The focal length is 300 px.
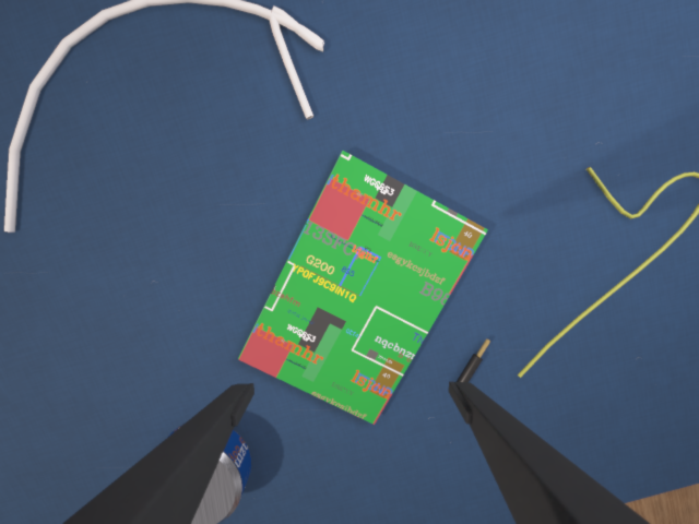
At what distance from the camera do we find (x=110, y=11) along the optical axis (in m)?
0.231

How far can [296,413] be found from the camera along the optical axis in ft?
0.934

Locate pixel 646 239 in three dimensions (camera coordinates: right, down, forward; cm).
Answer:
(25.8, -1.9, 26.4)

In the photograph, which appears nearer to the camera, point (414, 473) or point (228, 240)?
point (228, 240)

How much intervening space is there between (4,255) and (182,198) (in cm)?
16.4

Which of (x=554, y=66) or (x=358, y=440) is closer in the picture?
(x=554, y=66)

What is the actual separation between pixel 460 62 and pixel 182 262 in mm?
283

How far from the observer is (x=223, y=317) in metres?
0.271

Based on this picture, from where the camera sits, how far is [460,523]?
303mm

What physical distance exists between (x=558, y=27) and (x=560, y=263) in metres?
0.189

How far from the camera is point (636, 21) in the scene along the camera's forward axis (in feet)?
0.788

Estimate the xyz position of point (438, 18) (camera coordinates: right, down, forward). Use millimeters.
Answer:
(70, -191, 239)

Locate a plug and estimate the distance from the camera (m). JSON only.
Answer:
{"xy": [473, 364], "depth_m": 0.270}

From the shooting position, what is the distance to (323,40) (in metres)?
0.240

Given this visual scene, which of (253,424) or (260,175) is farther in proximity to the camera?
(253,424)

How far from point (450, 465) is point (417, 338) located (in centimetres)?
13.8

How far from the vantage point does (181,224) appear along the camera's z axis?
0.851 ft

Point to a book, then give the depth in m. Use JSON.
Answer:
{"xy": [360, 288], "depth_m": 0.258}

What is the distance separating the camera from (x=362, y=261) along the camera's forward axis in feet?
0.836
